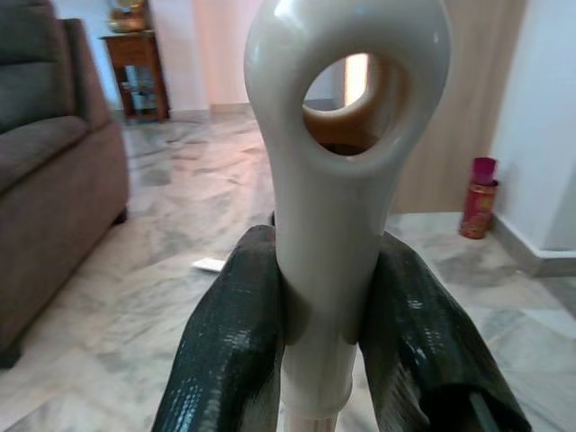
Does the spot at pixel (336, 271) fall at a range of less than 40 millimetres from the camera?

no

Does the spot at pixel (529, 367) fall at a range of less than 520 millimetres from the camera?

no

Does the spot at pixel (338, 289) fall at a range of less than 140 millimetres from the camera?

yes

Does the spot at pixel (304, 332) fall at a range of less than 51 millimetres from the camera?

no

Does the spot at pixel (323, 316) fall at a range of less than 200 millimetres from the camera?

yes

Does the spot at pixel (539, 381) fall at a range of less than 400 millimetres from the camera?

no

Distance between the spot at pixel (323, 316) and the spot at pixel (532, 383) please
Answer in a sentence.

The distance is about 1129 millimetres.

